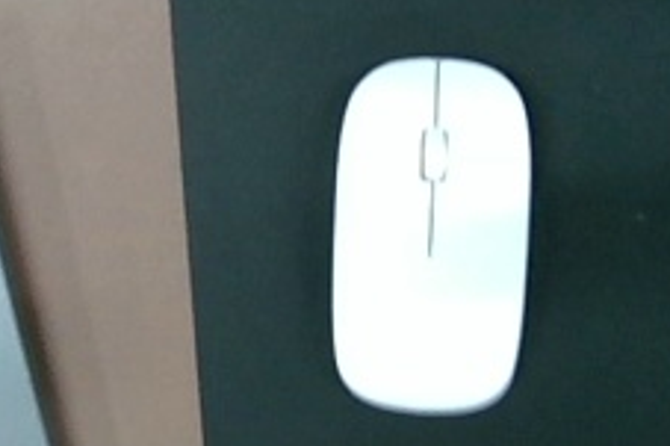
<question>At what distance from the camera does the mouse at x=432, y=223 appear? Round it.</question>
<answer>13 inches.</answer>
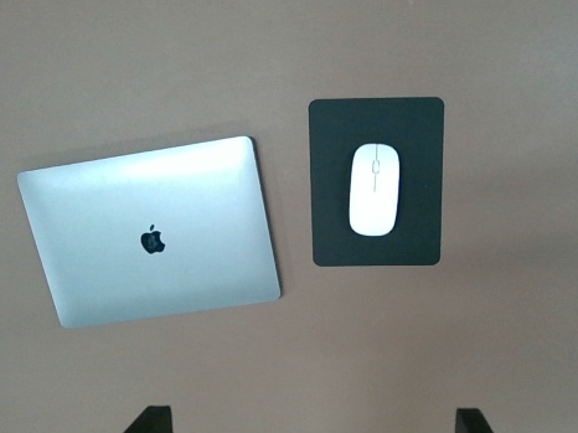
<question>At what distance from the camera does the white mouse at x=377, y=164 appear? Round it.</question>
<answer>23 inches.</answer>
